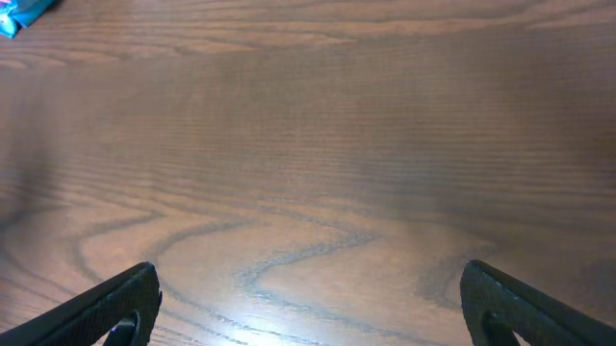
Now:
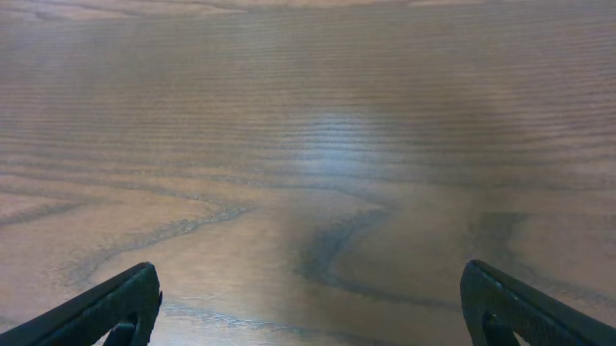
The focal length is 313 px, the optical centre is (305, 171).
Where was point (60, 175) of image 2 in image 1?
[218, 198]
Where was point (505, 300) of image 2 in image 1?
on the gripper
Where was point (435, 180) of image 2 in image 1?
[547, 221]
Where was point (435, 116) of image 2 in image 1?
[550, 157]
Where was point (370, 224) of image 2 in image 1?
[482, 258]
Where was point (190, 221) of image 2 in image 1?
[326, 244]
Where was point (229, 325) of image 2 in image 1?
[365, 330]
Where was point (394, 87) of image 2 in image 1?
[507, 125]
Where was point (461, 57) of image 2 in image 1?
[583, 90]
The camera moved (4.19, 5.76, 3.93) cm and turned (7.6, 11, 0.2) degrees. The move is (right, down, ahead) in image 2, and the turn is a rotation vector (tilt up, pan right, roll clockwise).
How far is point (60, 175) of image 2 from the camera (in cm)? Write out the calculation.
Same point in image 1: (218, 198)
Lens distortion: small
Without the rotation = (218, 198) rotated by (-7.6, -11, -0.2) degrees = (146, 245)
Disparity in x = 146 - 60 = 86 px
Pixels from centre = 146 - 305 = -159 px
Depth = (focal length × move right - pixels from centre × move ahead) / disparity = (313 × 4.19 - (-159) × 3.93) / 86 = (1311.47 - (-624.87)) / 86 = 1936.34 / 86 = 22.5 cm
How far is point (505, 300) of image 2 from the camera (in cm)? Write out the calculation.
Same point in image 1: it moves with the camera, so can't triangulate
Depth ≈ 7.0 cm
